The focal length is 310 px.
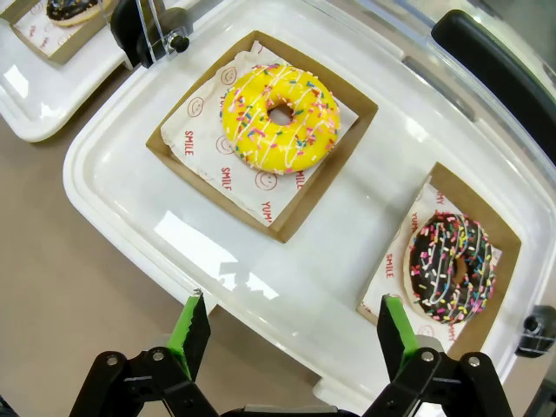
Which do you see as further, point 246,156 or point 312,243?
point 312,243

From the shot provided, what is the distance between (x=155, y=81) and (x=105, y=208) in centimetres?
11.5

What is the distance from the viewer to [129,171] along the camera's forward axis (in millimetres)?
240

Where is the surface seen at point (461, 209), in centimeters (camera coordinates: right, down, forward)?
(17.2, -0.6, 26.2)

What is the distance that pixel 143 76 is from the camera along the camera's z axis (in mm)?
235

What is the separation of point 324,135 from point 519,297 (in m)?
0.266

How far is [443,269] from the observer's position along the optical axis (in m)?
0.219

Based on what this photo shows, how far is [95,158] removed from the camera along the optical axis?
23.1 cm

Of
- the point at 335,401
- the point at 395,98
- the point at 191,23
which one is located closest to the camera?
the point at 335,401

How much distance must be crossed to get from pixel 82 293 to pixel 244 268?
0.478ft

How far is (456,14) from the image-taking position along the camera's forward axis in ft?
0.222

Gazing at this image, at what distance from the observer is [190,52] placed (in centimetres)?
24.8

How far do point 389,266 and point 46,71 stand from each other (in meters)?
0.398

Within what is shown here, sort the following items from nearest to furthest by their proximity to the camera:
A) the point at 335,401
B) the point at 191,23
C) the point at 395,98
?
the point at 335,401 < the point at 191,23 < the point at 395,98

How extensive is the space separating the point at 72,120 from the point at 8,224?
4.84 inches

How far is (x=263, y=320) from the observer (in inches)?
9.29

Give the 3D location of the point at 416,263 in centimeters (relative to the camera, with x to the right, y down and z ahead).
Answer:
(10.6, 3.7, 22.6)

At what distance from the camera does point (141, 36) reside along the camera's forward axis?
20.4cm

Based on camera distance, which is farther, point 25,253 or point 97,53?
point 97,53

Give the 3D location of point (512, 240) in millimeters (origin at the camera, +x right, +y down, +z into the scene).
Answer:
(228, 23, 246)

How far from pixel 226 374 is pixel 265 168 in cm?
16.9

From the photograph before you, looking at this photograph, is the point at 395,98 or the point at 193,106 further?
the point at 395,98

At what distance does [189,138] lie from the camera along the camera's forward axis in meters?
0.246
